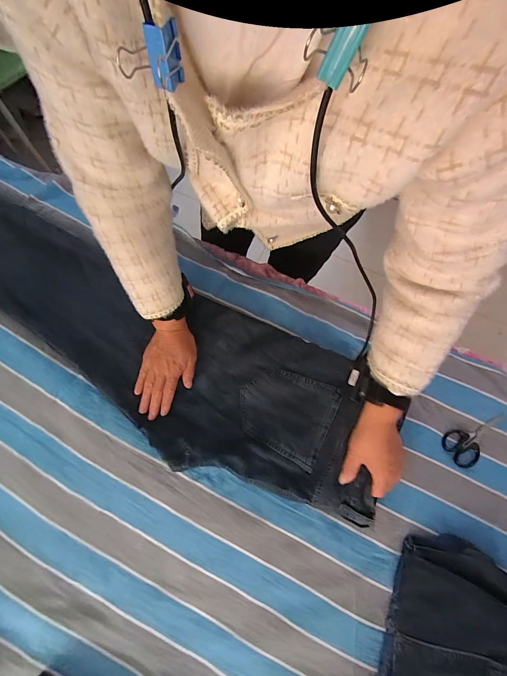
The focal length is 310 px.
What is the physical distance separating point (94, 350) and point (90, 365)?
31mm

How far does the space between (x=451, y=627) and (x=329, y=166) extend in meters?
0.610

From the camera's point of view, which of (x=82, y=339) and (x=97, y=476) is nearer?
(x=97, y=476)

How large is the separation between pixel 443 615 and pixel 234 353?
49.8 cm

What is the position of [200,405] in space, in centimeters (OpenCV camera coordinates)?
(-9.6, 12.2, 55.6)

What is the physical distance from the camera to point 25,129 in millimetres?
1430

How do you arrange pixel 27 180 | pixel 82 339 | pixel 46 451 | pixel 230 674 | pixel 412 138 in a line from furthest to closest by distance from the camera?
pixel 27 180
pixel 82 339
pixel 46 451
pixel 230 674
pixel 412 138

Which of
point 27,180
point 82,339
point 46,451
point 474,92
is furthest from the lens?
point 27,180

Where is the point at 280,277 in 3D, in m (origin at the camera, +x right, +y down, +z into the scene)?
(0.057, -0.129, 0.656)

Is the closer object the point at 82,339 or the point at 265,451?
the point at 265,451

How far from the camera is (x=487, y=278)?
13.41 inches

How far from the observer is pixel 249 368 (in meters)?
0.579

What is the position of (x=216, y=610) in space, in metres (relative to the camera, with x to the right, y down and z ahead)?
(-0.057, 0.423, 0.476)

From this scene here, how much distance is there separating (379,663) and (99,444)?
0.548 m

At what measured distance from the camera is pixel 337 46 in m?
0.170

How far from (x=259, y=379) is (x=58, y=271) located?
19.45 inches

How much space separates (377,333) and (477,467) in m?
0.326

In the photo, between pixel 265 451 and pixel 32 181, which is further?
pixel 32 181

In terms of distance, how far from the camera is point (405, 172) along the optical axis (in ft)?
0.697

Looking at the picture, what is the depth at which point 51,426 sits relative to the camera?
0.540 meters

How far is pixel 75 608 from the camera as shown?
48.6 centimetres

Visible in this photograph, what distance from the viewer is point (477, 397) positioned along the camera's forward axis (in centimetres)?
57.8

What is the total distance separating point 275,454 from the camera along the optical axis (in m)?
0.521
